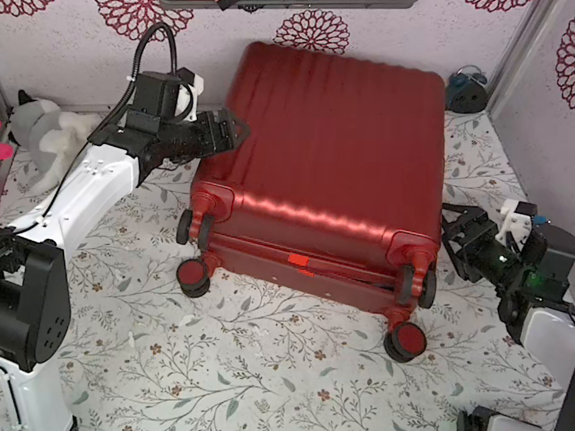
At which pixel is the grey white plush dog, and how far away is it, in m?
(38, 126), 1.076 m
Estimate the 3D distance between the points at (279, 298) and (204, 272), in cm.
14.6
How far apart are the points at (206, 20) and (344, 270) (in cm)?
60.2
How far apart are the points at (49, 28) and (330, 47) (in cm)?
62.1
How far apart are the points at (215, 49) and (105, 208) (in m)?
0.652
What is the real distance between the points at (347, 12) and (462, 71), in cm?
33.5
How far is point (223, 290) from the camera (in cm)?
94.5
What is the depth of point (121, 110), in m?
0.718
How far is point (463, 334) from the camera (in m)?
0.889
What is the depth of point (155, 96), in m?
0.698
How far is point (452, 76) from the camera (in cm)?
122.1
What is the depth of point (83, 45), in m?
1.143
